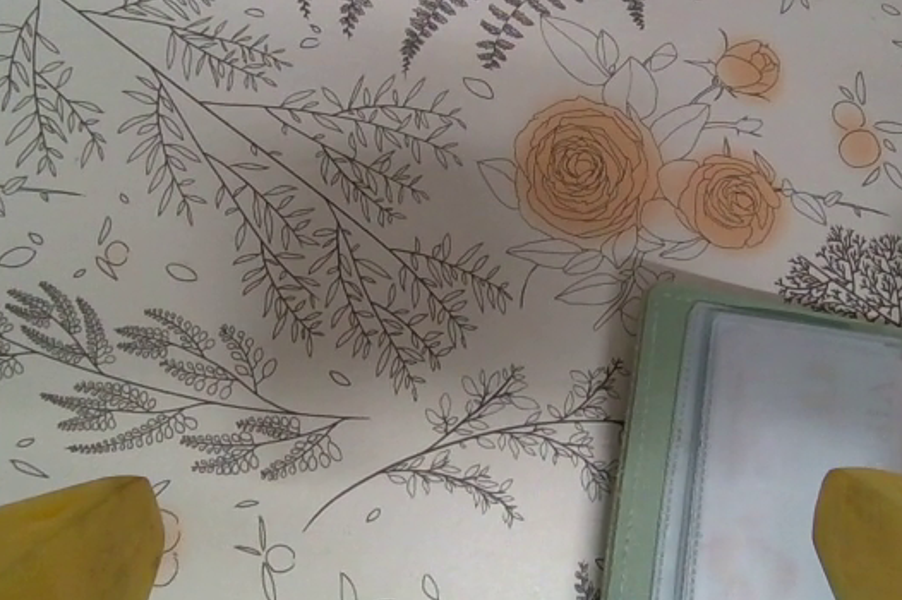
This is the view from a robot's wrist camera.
- tool tip to the dull-green card holder seen at (671, 342) (centimetres): 8.7
